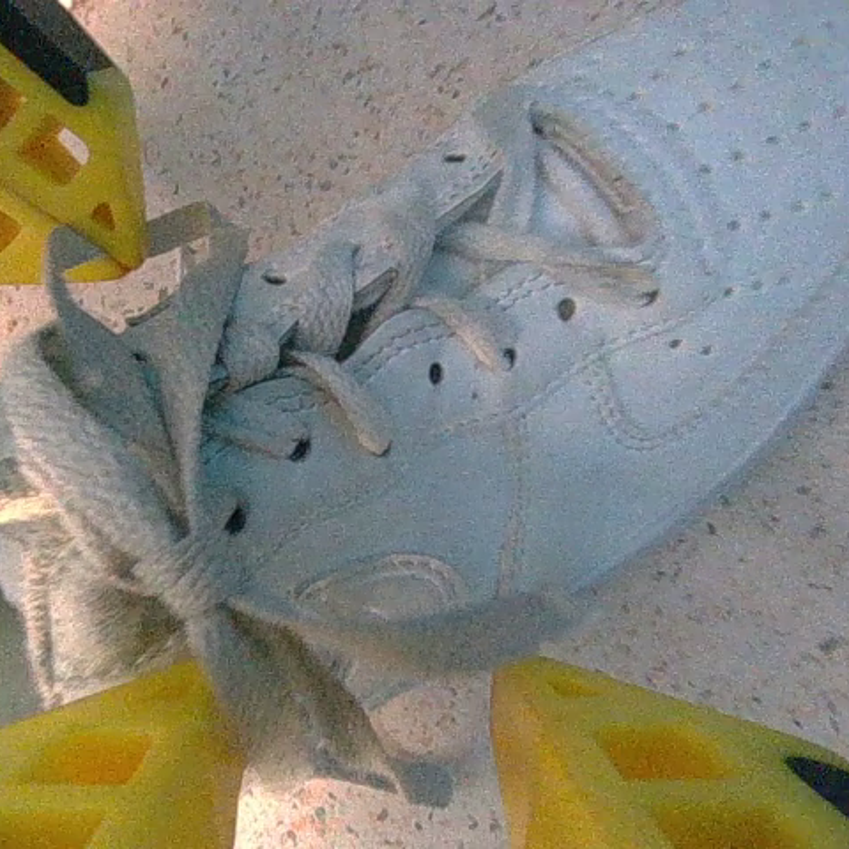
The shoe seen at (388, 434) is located 3.5 cm from the end effector's fingertips.
